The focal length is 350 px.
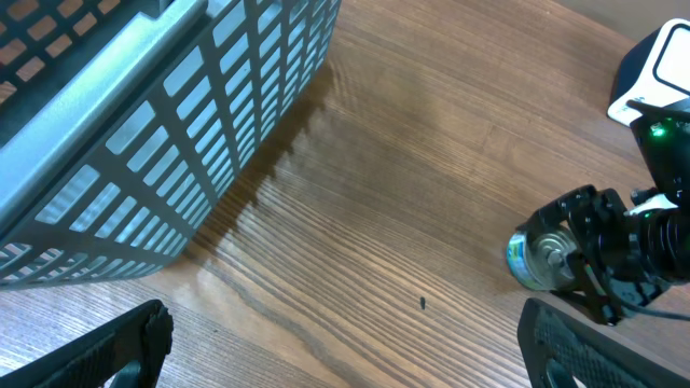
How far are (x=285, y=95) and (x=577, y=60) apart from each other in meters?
0.466

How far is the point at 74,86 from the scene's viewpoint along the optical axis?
112 millimetres

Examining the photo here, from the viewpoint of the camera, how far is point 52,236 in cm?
14.6

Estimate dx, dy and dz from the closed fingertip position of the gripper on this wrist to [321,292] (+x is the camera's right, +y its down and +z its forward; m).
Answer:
(-0.024, 0.069, 0.273)

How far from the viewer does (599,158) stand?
0.475 meters

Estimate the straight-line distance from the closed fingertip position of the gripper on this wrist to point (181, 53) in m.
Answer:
0.112

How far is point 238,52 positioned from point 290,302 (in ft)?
0.825

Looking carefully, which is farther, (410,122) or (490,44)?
(490,44)

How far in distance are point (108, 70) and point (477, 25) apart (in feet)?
1.776

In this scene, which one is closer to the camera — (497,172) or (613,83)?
(497,172)

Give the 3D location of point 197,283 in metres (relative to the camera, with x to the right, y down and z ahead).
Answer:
(-0.150, 0.091, 0.355)

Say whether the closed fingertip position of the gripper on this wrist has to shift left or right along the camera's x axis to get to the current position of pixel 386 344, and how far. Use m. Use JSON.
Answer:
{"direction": "right", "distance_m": 0.043}

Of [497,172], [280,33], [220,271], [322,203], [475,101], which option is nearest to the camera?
[280,33]

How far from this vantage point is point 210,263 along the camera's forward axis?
0.363m

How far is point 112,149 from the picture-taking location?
148mm

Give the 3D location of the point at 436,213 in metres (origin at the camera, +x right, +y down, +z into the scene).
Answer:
(0.107, 0.022, 0.415)

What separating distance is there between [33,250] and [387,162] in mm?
345

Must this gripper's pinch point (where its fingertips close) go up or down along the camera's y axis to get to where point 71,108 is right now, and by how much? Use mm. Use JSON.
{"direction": "up", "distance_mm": 61}

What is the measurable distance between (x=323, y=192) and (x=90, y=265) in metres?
0.246

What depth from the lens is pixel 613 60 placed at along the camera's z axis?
53.9cm

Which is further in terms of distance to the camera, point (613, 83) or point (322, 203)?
point (613, 83)

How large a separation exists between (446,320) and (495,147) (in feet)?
0.760

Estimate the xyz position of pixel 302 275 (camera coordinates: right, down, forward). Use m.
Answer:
(-0.046, 0.085, 0.371)

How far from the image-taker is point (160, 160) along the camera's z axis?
0.623 ft

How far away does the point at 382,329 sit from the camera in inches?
14.37

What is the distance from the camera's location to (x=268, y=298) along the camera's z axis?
1.181 ft

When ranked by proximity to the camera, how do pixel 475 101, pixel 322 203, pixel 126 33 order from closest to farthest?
pixel 126 33
pixel 322 203
pixel 475 101
